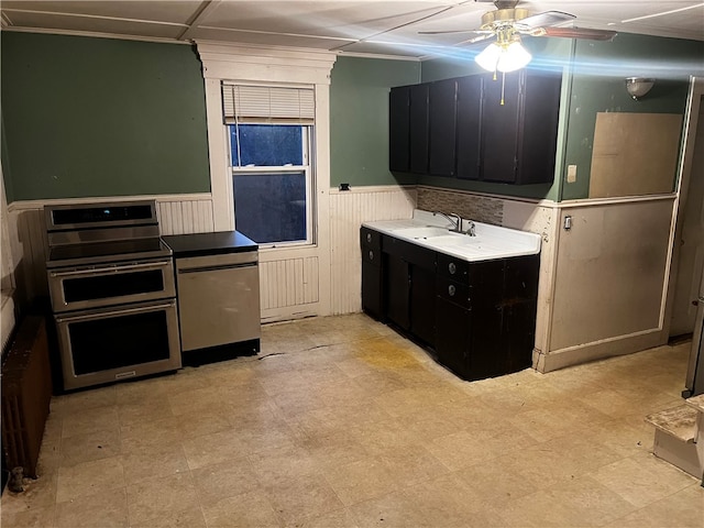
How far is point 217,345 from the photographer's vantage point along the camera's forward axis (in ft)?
12.8

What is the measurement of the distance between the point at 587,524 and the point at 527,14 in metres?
2.25

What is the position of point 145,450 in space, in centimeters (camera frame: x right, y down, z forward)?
(-111, 100, 286)

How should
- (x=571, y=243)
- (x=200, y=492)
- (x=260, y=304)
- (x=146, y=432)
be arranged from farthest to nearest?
(x=260, y=304) > (x=571, y=243) > (x=146, y=432) > (x=200, y=492)

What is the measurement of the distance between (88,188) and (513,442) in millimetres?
3353

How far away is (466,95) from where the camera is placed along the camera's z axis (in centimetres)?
379

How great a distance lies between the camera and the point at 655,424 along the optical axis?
9.12 feet

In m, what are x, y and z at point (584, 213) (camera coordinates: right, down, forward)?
(1.60, -0.34, 3.66)

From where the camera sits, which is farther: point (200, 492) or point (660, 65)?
point (660, 65)

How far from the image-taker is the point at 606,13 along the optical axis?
2979 mm

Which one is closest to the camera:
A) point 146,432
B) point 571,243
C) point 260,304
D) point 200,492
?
point 200,492

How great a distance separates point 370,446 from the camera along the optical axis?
2.90 meters

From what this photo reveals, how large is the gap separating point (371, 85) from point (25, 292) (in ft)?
10.4

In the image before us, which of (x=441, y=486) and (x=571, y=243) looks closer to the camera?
(x=441, y=486)

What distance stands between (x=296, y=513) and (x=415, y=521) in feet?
1.73

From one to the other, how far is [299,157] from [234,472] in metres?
2.83

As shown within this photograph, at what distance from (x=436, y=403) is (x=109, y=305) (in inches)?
86.6

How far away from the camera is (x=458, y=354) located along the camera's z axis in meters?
3.69

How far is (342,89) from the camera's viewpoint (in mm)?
4625

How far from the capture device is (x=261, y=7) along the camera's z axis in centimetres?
291

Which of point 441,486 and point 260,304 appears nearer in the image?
point 441,486

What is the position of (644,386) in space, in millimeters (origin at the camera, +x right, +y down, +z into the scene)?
(1960, 823, 3574)

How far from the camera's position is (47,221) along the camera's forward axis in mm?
3570
